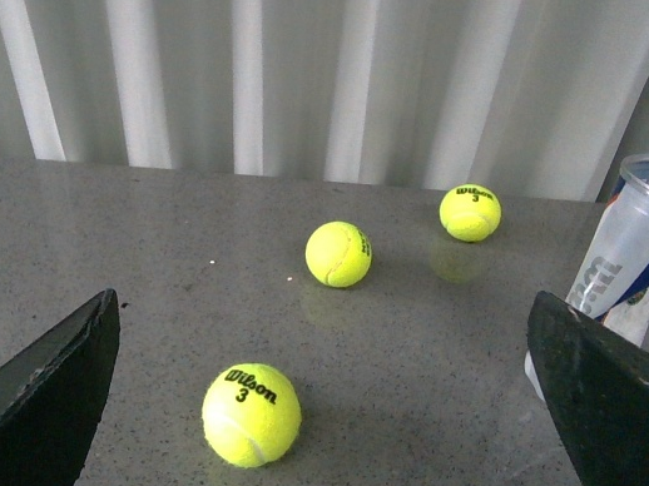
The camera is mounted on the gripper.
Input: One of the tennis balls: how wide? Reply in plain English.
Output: The breadth of the tennis balls is about 2.7 inches.
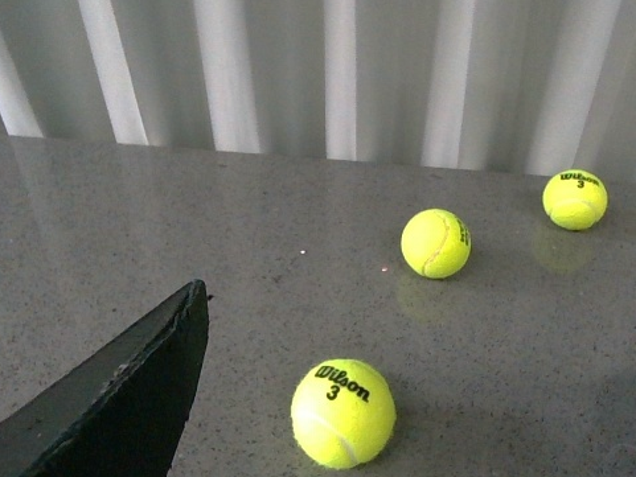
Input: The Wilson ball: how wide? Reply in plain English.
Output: The breadth of the Wilson ball is about 2.7 inches.
